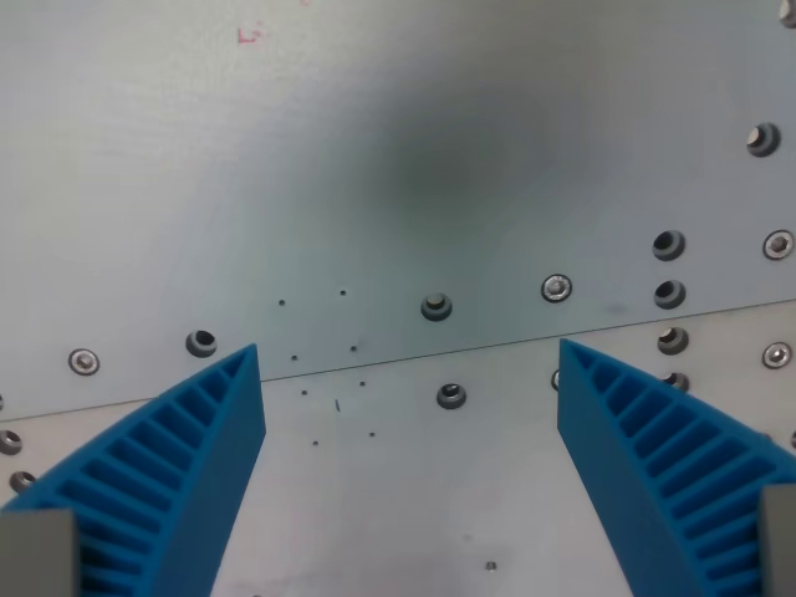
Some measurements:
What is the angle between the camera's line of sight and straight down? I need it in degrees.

Around 21°.

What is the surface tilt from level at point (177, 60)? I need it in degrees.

Around 0°.

